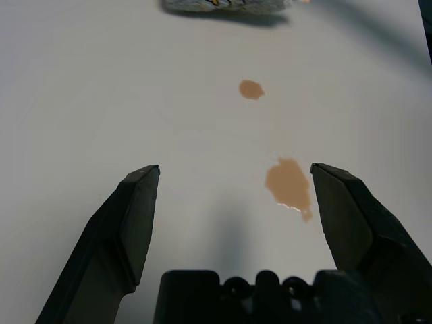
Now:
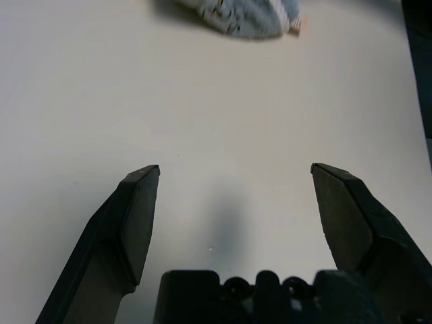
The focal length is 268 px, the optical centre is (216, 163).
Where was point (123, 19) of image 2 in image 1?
[169, 51]
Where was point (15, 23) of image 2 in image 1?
[77, 49]
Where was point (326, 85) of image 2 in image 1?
[354, 126]
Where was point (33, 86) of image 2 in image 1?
[84, 102]
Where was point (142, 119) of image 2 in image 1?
[178, 140]
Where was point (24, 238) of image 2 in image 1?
[58, 238]
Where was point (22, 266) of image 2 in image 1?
[53, 265]
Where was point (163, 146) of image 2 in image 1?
[194, 167]
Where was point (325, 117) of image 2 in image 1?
[352, 157]
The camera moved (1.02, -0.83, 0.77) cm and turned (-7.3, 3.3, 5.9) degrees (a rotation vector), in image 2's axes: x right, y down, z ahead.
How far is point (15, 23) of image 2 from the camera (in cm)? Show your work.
Match in image 1: (77, 49)
Lens distortion: small
Corrected for the turn = (77, 49) rotated by (7.3, -3.3, -5.9) degrees = (33, 19)
Parallax in x = 33 - 15 = 18 px
Pixels from centre = 33 - 216 = -183 px
Depth = (focal length * move right - pixels from centre * move ahead) / parallax = (268 * 1.02 - (-183) * 0.77) / 18 = (273.36 - (-140.91)) / 18 = 414.27 / 18 = 23.0 cm
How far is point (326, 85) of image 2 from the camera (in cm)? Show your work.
Match in image 1: (354, 126)
Lens distortion: small
Corrected for the turn = (354, 126) rotated by (7.3, -3.3, -5.9) degrees = (332, 79)
Parallax in x = 332 - 326 = 6 px, too small to triangulate
Depth by eye: about 27.1 cm
